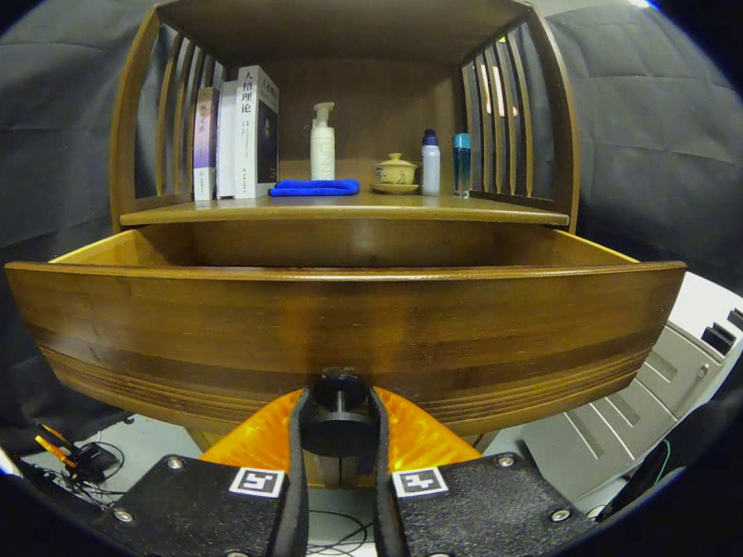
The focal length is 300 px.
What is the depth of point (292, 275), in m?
0.132
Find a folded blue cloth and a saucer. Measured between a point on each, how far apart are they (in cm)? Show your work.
Folded blue cloth: at (315, 188), depth ≈ 47.4 cm
Saucer: at (394, 188), depth ≈ 50.3 cm
Gap in the image plane ≈ 13.5 cm
Depth gap = 50.3 − 47.4 = 2.9 cm
Straight-line distance = √(gap in the image plane² + depth gap²) = √(13.5² + 2.9²) = 13.8 cm
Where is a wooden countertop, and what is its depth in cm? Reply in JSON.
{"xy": [344, 210], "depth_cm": 29.4}
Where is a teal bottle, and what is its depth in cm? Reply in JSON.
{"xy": [462, 165], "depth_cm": 51.3}
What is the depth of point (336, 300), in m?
0.133
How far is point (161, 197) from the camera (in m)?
0.382
